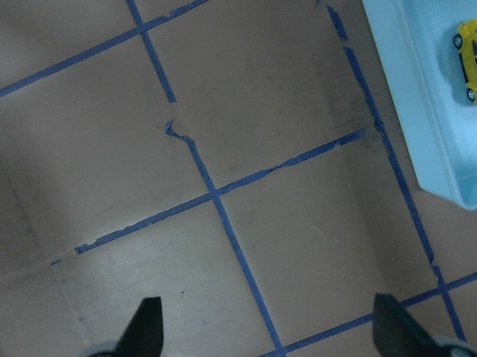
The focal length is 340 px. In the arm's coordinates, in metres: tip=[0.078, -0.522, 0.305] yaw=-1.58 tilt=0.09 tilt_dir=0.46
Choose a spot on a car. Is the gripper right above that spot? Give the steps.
Car: at (466, 36)
Going straight down, the gripper lands at: (259, 218)
Error right in the image ≈ 0.256 m
Error up in the image ≈ 0.223 m
Image right, in the arm's axes = (cos(yaw), sin(yaw)) = (cos(-1.58), sin(-1.58)) = (-0.009, -1.000)
Image up, in the arm's axes = (-sin(yaw), cos(yaw)) = (1.000, -0.009)
Move = error right × image right + error up × image up = 0.256 × (-0.009, -1.000) + 0.223 × (1.000, -0.009) = (0.221, -0.258) m
Target = tip + move = (0.078, -0.522) + (0.221, -0.258) = (0.299, -0.780) m
Length of the move = √(0.221² + (-0.258)²) = 0.340 m
Lined up (within 0.02 m)? 0.340 ≥ 0.02, so no
